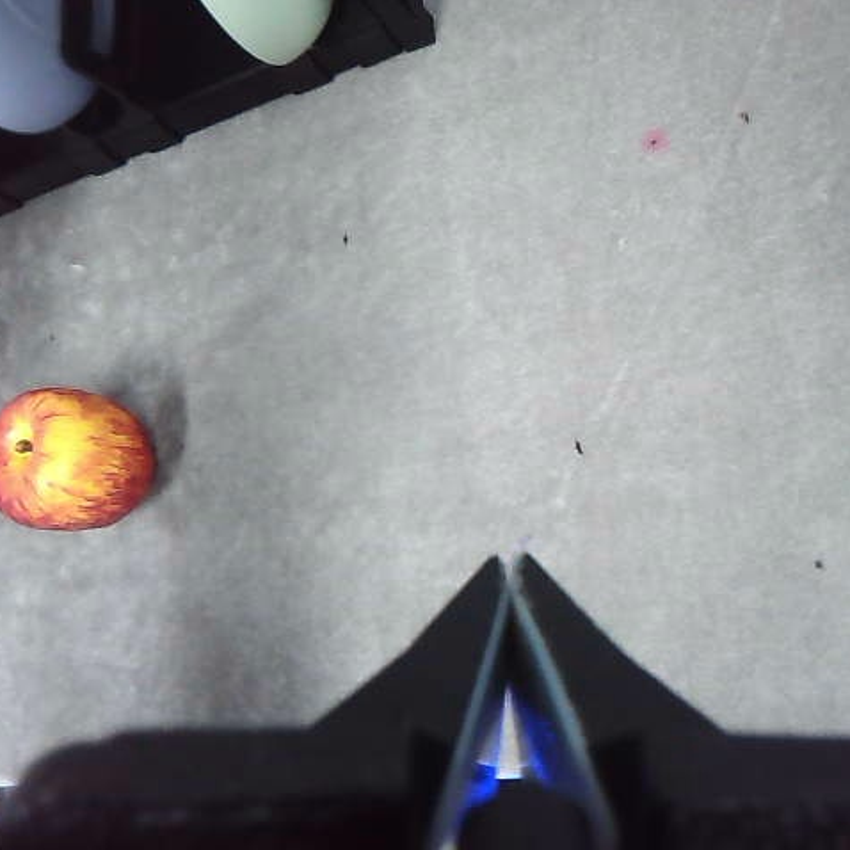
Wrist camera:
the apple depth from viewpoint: 0.383 m
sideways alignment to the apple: Left: 0.211 m
